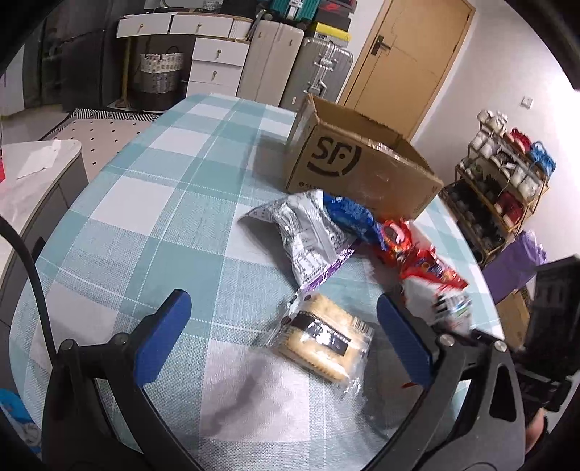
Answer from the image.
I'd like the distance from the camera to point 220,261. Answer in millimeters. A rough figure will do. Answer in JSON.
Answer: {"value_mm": 201}
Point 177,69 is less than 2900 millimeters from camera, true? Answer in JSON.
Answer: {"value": true}
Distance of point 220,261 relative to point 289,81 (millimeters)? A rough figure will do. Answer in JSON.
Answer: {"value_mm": 1554}
